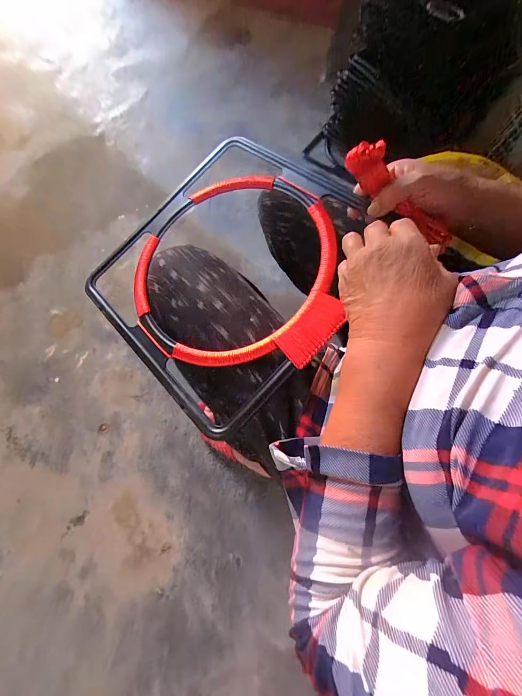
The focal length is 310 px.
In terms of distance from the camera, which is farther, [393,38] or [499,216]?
[393,38]

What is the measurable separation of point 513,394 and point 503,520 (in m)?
0.08

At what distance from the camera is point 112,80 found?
1.24 meters

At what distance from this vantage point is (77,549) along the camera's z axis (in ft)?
2.05

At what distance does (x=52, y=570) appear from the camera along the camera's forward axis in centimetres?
60.9

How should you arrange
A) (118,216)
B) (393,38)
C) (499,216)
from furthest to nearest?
1. (118,216)
2. (393,38)
3. (499,216)

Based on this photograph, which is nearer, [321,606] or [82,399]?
[321,606]

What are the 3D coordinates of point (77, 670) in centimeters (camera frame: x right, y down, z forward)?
(-33.1, 58.2, 55.4)

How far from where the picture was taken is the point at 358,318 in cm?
26.2

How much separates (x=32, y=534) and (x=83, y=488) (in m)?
0.12

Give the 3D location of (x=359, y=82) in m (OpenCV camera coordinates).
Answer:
(0.275, -0.743, 0.858)

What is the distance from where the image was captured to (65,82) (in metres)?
1.15

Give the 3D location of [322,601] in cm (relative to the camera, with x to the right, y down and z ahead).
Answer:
(4.2, 17.3, 20.9)

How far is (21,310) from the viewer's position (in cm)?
84.4

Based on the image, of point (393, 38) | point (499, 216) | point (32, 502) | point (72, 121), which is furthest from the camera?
point (72, 121)

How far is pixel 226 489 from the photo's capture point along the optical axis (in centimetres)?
67.7

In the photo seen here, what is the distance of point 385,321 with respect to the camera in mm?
238

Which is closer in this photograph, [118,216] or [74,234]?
[74,234]

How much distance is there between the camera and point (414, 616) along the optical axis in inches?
6.42

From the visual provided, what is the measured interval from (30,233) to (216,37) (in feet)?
2.92

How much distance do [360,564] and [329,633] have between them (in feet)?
0.14

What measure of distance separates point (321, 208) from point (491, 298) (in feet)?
0.73

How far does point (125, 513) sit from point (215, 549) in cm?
20.5
